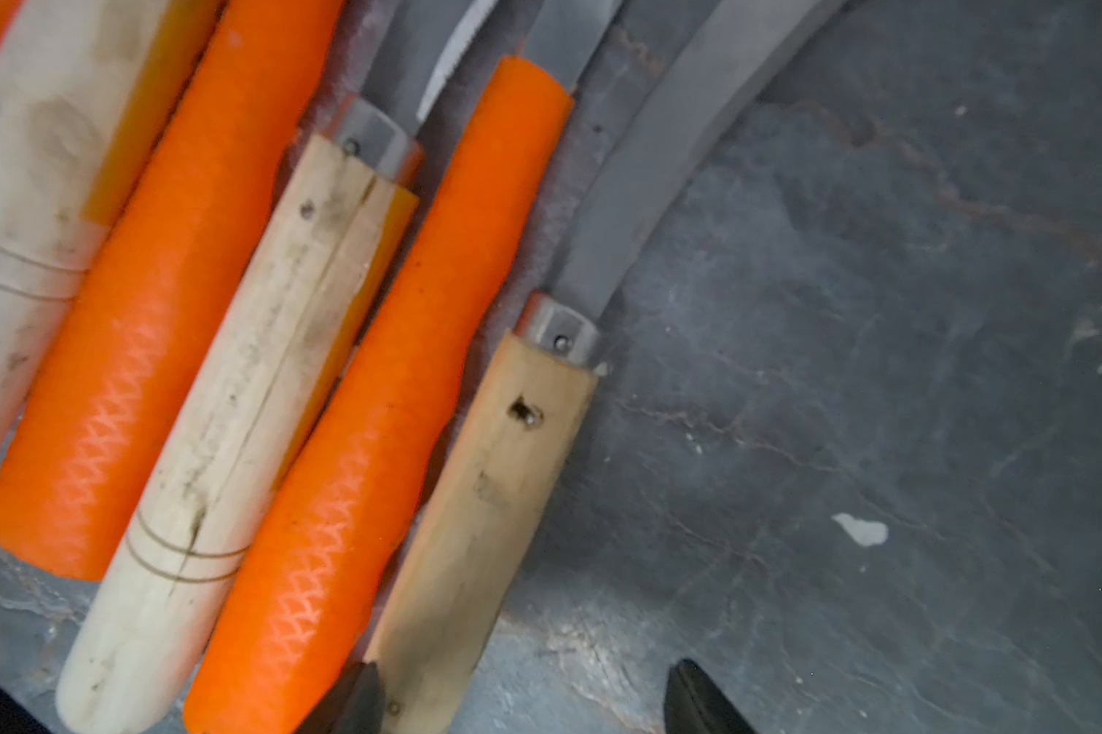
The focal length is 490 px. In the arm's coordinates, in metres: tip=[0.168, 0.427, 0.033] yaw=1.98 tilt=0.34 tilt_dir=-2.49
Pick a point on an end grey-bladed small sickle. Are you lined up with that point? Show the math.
End grey-bladed small sickle: pixel (479, 496)
Where the gripper would land: (534, 625)
Error right in the picture ~ -0.009 m
Error up in the picture ~ 0.037 m
Picture right, in the arm's axes = (cos(yaw), sin(yaw)) = (cos(1.98), sin(1.98)) = (-0.398, 0.917)
Picture up, in the arm's axes = (-sin(yaw), cos(yaw)) = (-0.917, -0.398)
Move = error right * picture right + error up * picture up = -0.009 * (-0.398, 0.917) + 0.037 * (-0.917, -0.398) = (-0.030, -0.023) m
Goal = tip + move = (0.168, 0.427) + (-0.030, -0.023) = (0.138, 0.404) m
Length of the move = sqrt((-0.030)**2 + (-0.023)**2) = 0.038 m
Lined up (within 0.02 m)? 0.038 >= 0.02, so no
